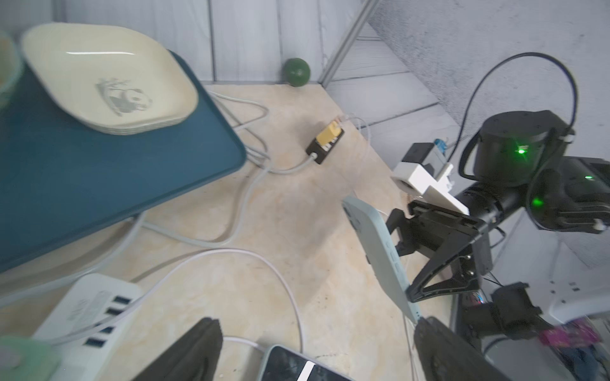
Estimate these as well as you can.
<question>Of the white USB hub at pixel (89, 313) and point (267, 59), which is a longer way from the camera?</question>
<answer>point (267, 59)</answer>
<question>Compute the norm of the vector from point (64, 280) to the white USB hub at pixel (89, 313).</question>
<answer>5 centimetres</answer>
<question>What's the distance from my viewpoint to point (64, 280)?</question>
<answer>19 centimetres</answer>
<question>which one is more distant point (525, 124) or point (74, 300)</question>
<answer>point (525, 124)</answer>
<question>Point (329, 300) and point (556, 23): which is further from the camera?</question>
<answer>point (556, 23)</answer>
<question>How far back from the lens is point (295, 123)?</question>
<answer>52 centimetres</answer>
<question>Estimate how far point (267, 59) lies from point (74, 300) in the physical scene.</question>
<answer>51 centimetres</answer>
